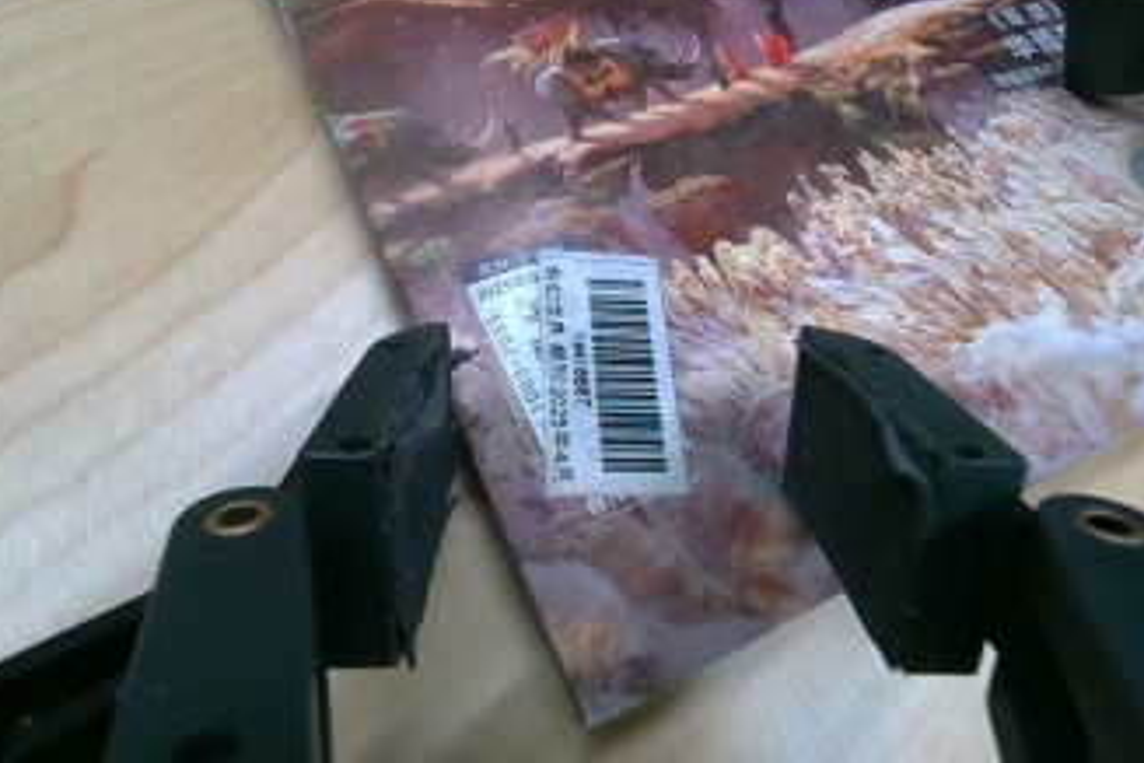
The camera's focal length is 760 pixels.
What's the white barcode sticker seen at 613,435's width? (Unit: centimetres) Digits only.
1.6
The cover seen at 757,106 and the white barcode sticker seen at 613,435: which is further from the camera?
cover
